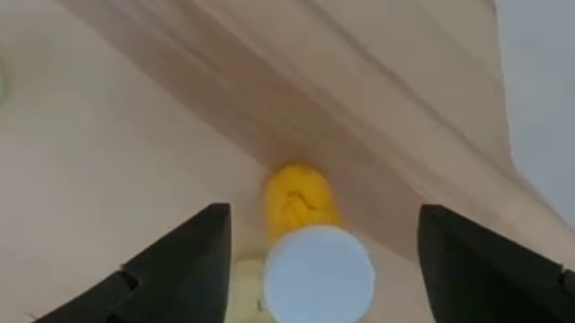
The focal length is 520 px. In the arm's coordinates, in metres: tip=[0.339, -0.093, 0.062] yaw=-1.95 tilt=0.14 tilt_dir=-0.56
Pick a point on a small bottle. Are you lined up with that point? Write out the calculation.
Small bottle: pixel (318, 280)
Going straight down, the gripper lands at: (307, 141)
Error right in the picture ≈ -0.002 m
Error up in the picture ≈ -0.018 m
Picture right, in the arm's axes = (cos(yaw), sin(yaw)) = (cos(-1.95), sin(-1.95)) = (-0.370, -0.929)
Picture up, in the arm's axes = (-sin(yaw), cos(yaw)) = (0.929, -0.370)
Move = error right · picture right + error up · picture up = -0.002 · (-0.370, -0.929) + (-0.018) · (0.929, -0.370) = (-0.016, 0.009) m
New position = tip + move = (0.339, -0.093) + (-0.016, 0.009) = (0.323, -0.084) m
Distance to move = √((-0.016)² + 0.009²) = 0.018 m
Lined up (within 0.02 m)? 0.018 < 0.02, so yes
